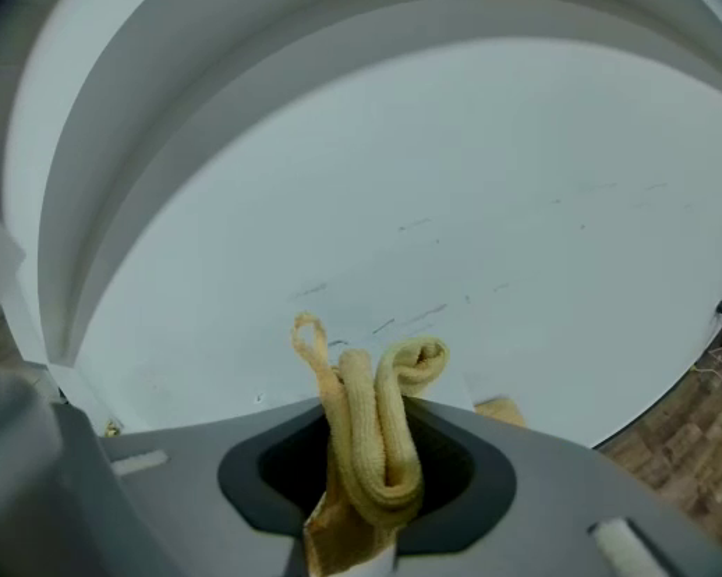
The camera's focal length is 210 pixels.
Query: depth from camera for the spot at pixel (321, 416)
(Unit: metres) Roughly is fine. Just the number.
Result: 0.08
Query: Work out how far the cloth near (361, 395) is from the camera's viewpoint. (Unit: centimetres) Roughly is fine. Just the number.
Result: 8
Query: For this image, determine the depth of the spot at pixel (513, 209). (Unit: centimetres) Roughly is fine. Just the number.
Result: 24
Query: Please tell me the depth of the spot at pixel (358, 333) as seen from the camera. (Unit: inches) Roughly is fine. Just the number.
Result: 13
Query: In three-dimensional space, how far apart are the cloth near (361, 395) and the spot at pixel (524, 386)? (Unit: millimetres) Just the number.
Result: 449
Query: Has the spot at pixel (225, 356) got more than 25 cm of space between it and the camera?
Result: Yes.
